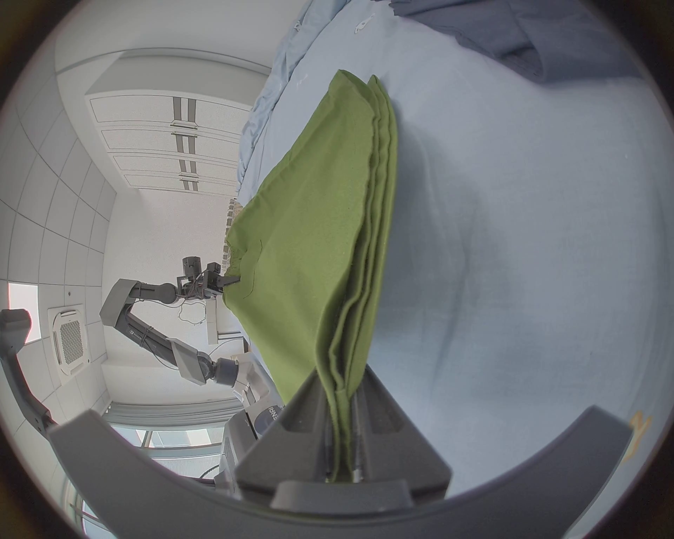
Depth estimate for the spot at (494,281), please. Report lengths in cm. It's roughly 6.3 centimetres from the lens.
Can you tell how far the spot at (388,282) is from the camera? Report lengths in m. Looks like 0.114 metres.
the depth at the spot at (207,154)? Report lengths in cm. Approximately 136.1 centimetres.
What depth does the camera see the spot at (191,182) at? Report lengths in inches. Maybe 68.9 inches.
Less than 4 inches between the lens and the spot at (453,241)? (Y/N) Y
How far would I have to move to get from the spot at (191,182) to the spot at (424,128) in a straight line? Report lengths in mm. Somewhere around 2669 millimetres.
